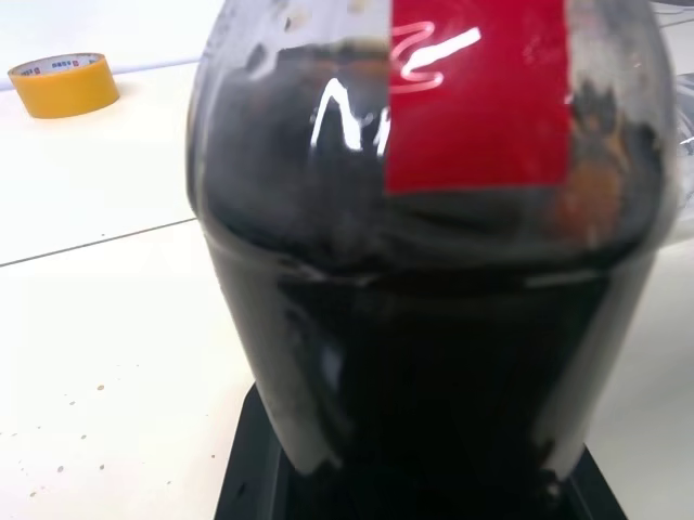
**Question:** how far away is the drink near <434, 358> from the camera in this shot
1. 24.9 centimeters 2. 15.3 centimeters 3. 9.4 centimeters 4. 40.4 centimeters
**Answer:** 3

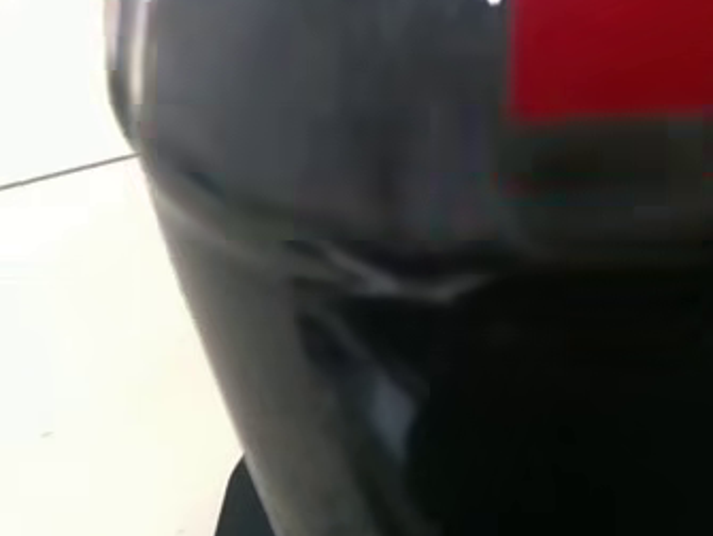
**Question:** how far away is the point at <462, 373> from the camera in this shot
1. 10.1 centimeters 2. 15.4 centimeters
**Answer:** 1

